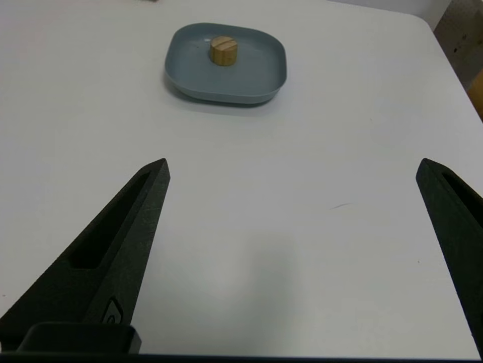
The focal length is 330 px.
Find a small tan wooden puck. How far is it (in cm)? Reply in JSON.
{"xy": [222, 44], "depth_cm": 38.1}
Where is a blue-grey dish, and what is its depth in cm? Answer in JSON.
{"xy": [246, 82], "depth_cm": 38.0}
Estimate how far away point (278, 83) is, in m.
0.376
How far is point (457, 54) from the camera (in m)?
0.919
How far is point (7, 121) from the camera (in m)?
0.299
